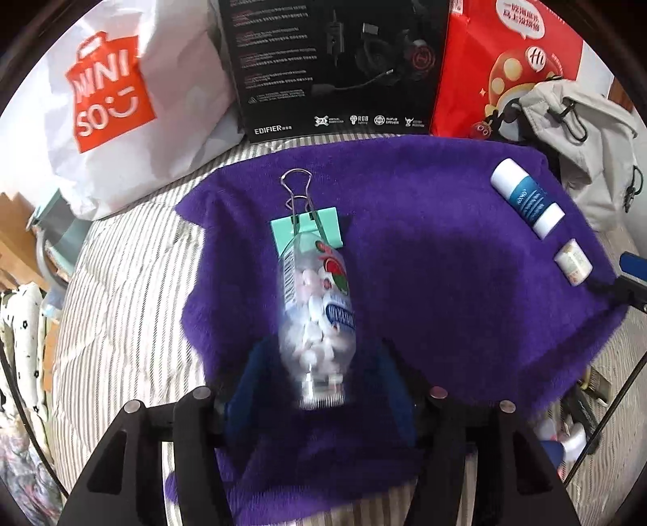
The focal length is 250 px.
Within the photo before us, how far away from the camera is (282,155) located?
0.165 m

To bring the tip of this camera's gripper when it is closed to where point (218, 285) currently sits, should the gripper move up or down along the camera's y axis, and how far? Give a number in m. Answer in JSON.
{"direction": "up", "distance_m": 0.032}

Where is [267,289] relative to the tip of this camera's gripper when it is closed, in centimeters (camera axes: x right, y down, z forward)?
(-3.1, -2.9, 1.7)

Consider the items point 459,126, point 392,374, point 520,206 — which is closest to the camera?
point 392,374

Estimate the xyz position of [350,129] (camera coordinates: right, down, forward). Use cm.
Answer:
(3.4, -16.6, 23.4)

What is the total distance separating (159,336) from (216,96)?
21.4 centimetres

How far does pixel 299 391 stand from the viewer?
96mm

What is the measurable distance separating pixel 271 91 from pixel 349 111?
0.083m

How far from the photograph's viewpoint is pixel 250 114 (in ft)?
0.675

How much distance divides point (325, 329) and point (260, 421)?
62 millimetres

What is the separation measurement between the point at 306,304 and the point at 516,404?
0.142 meters

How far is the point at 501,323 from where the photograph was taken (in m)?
0.129

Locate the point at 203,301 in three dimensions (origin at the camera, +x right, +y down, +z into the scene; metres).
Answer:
(-0.057, 0.010, 0.113)

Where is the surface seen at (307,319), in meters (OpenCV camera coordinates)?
(-0.005, 0.016, 0.105)

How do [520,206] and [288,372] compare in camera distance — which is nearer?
[288,372]

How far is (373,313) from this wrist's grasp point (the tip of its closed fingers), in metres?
0.036

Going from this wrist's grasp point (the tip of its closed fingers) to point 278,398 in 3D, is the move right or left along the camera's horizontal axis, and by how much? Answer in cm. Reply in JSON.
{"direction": "left", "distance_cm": 2.1}

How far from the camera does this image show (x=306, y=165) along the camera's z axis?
0.560 ft

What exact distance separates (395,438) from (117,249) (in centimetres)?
27.7

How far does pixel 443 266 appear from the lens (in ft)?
0.492

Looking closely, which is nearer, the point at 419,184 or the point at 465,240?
the point at 465,240

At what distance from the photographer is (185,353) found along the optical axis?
13.8cm

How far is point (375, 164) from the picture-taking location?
0.585 ft

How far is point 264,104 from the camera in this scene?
0.651ft

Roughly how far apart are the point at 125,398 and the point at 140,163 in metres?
0.196

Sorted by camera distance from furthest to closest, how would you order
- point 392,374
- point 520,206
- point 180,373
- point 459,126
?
point 459,126, point 520,206, point 180,373, point 392,374
